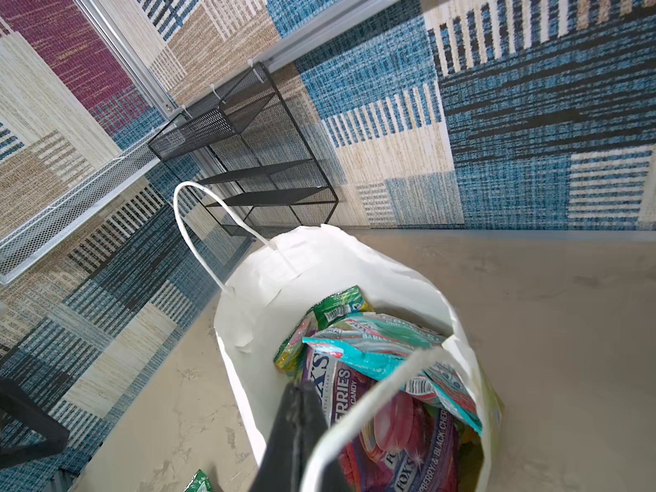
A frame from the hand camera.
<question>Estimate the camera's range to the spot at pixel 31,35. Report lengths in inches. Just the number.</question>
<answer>19.5</answer>
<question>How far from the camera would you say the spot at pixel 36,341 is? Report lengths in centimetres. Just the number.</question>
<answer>52.7</answer>
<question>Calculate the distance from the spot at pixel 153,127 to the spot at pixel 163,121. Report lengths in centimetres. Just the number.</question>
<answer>3.2</answer>
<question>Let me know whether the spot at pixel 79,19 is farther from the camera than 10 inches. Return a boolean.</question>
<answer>True</answer>
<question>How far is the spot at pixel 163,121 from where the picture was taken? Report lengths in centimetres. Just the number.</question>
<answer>70.8</answer>
